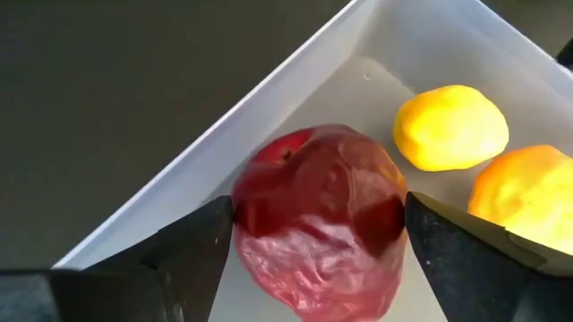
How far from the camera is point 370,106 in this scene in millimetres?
200

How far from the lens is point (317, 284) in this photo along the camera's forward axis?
3.96 inches

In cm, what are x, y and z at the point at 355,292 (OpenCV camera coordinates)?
(2.4, 4.6, 10.1)

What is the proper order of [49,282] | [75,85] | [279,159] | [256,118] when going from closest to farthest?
[49,282] < [279,159] < [256,118] < [75,85]

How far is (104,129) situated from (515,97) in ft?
0.779

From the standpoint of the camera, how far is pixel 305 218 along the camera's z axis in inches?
3.77

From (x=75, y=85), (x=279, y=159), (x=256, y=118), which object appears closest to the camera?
(x=279, y=159)

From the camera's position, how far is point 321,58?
174 mm

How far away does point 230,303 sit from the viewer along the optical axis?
0.150 meters

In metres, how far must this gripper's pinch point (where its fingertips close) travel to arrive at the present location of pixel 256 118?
0.059

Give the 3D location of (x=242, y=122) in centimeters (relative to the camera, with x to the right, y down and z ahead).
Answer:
(-2.0, -1.7, 13.0)

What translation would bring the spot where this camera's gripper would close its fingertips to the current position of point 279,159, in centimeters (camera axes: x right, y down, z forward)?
(-1.3, -1.9, 0.6)

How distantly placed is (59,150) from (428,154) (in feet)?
0.651

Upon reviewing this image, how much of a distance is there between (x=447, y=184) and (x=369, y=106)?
0.074 m

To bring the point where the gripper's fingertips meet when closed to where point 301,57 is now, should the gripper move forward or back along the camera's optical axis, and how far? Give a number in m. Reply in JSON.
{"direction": "forward", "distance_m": 0.027}

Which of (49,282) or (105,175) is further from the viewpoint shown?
(105,175)

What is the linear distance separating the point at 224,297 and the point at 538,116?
20.4cm

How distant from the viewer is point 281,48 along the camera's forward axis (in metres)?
0.202

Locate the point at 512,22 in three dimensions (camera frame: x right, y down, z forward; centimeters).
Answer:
(20.0, -12.2, 25.6)

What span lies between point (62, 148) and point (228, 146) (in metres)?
0.095

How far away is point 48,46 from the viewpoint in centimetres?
17.1

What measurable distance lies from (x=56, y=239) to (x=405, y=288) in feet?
0.617

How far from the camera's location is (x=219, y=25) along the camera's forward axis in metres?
0.198

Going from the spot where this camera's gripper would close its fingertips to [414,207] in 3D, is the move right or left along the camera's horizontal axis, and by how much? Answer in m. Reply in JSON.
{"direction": "right", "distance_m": 0.032}

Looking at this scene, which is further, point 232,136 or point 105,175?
point 105,175

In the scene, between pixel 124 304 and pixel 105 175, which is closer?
pixel 124 304

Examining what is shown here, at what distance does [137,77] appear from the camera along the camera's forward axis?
0.176 metres
